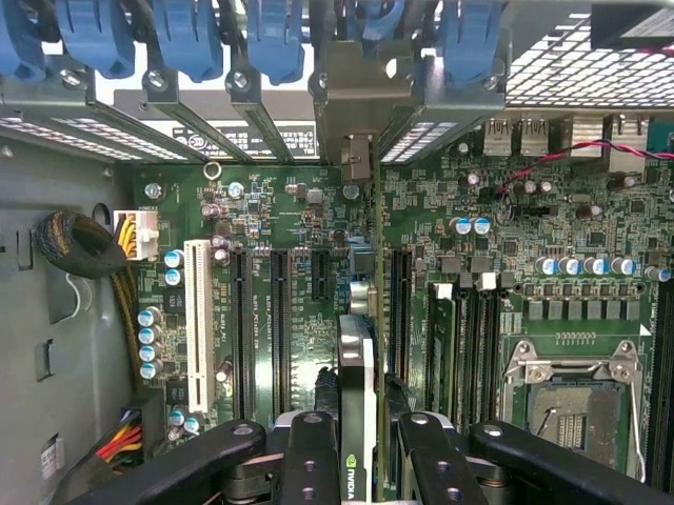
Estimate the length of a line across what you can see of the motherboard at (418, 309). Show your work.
Real size ≈ 27.4 cm
Edge pixels: (139, 298), (656, 319)
Apparent size = √((656 − 139)² + (319 − 298)²) = 517 px
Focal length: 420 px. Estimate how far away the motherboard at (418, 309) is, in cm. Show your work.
Depth = focal length × real size ÷ apparent size = 420 × 27.4 ÷ 517 = 22.3 cm
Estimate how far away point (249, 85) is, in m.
0.100
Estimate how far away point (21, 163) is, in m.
0.143
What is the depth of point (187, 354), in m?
0.206
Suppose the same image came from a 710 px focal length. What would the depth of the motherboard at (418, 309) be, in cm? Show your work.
Depth = focal length × real size ÷ apparent size = 710 × 27.4 ÷ 517 = 37.6 cm
